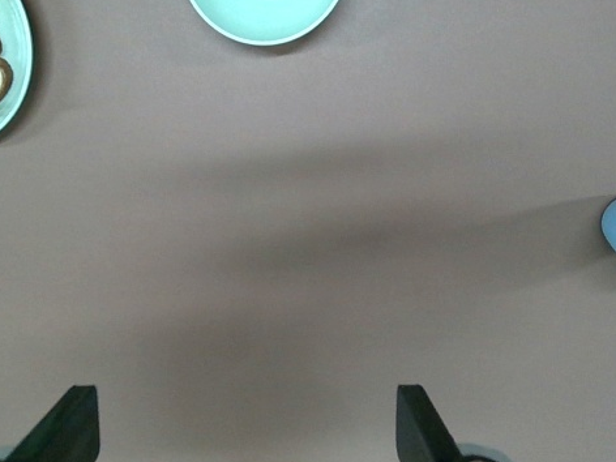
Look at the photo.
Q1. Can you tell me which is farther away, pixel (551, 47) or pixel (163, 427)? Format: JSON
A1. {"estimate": "pixel (163, 427)"}

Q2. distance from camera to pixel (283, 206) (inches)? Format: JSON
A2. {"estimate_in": 19.1}

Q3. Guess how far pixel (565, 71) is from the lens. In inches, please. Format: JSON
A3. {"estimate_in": 17.8}

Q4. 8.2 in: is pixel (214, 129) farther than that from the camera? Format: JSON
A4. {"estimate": true}

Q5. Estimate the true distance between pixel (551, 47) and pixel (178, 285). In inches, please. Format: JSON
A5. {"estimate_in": 16.2}

